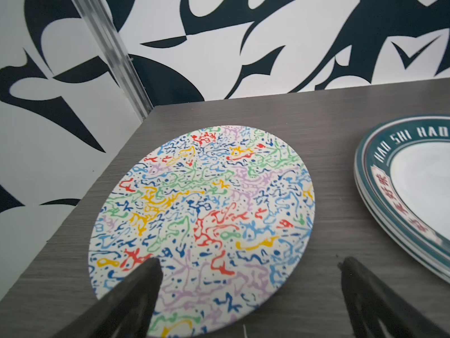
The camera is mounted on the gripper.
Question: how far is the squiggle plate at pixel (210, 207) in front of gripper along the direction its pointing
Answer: Approx. 11.4 centimetres

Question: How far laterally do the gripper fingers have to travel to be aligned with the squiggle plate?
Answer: 4.2 centimetres to the left

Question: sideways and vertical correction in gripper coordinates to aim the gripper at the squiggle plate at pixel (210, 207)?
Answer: 4.2 centimetres to the left, 5.5 centimetres down

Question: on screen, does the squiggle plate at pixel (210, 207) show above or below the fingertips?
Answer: Above

